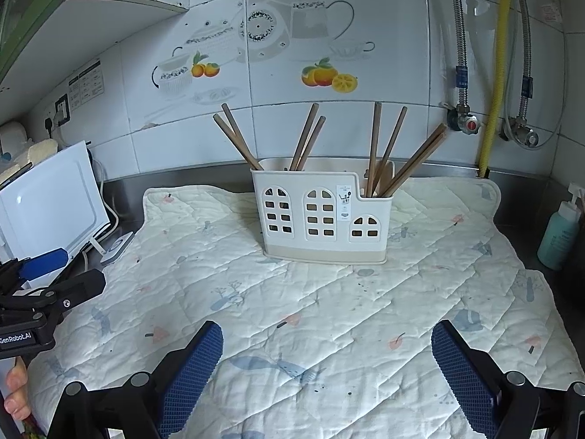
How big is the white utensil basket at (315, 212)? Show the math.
Actual span: about 18.7 cm
Edge pixels: (258, 208), (390, 212)
Span in pixels = sqrt((390 - 258)^2 + (212 - 208)^2) = 132 px
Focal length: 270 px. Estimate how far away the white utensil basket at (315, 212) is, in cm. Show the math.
Distance = focal length * actual span / span in pixels = 270 * 18.7 / 132 = 38.2 cm
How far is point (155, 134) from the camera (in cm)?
48.6
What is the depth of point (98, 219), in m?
0.497
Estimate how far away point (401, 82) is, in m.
0.402
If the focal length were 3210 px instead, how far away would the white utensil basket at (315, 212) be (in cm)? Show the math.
Distance = focal length * actual span / span in pixels = 3210 * 18.7 / 132 = 454.8 cm
